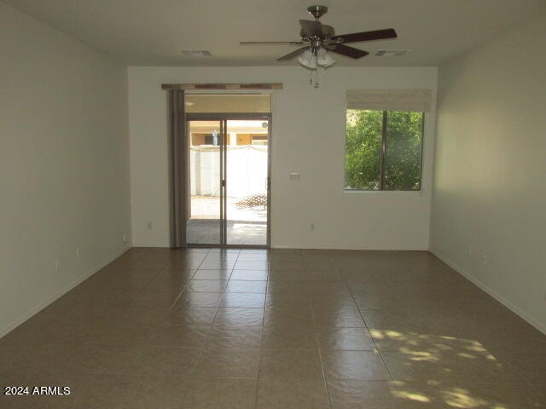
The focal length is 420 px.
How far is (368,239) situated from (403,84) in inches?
88.5

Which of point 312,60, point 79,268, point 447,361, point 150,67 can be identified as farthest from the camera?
point 150,67

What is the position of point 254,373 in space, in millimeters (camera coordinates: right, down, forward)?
(-119, 1096, 2746)

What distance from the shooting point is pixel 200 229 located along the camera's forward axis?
6.40 meters

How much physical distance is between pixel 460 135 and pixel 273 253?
9.35 feet

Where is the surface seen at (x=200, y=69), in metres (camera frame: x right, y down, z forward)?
(-1.01, -1.90, 5.95)

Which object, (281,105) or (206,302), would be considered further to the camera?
(281,105)

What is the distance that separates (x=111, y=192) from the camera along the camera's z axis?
5.43 metres

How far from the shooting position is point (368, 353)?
3031 mm

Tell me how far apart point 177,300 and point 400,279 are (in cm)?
248

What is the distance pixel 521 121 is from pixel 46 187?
170 inches

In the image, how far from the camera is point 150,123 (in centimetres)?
609

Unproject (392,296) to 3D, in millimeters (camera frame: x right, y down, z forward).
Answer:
(1190, 917, 4242)

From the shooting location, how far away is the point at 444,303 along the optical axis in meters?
4.04

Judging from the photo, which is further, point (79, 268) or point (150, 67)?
point (150, 67)

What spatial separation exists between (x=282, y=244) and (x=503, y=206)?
3060 mm

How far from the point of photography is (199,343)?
3.15 m

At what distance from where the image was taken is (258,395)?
98.7 inches

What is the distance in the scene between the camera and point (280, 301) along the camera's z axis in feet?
13.4

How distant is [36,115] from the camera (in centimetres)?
368

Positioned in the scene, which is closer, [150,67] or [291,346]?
[291,346]

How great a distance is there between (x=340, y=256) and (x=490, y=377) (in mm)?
3146

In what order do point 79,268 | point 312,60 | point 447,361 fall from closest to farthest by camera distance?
point 447,361 → point 312,60 → point 79,268
